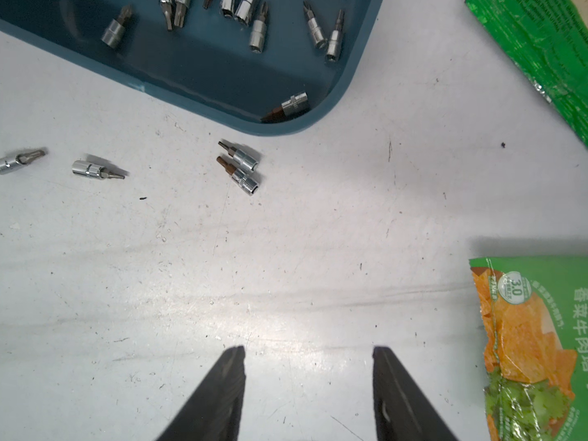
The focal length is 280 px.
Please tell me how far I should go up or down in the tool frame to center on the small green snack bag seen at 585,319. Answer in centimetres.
6.0 down
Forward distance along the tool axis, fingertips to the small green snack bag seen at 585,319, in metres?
0.074
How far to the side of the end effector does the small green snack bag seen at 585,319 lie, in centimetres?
18.5 to the right
